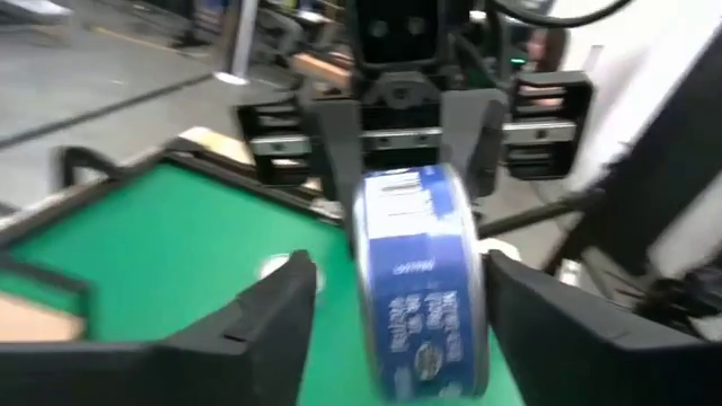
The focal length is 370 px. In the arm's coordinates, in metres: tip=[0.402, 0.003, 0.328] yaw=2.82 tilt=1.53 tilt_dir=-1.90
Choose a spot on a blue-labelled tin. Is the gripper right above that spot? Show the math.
Blue-labelled tin: at (417, 258)
Where the gripper would land: (398, 270)
Gap right in the image ≈ 0.003 m
Gap up in the image ≈ -0.002 m
Image right, in the arm's axes = (cos(yaw), sin(yaw)) = (cos(2.82), sin(2.82)) = (-0.949, 0.316)
Image up, in the arm's axes = (-sin(yaw), cos(yaw)) = (-0.316, -0.949)
Move = gap right × image right + gap up × image up = 0.003 × (-0.949, 0.316) + (-0.002) × (-0.316, -0.949) = (-0.002, 0.003) m
Goal = tip + move = (0.402, 0.003) + (-0.002, 0.003) = (0.400, 0.006) m
Length of the move = √((-0.002)² + 0.003²) = 0.004 m
Lined up (within 0.02 m)? 0.004 < 0.02, so yes
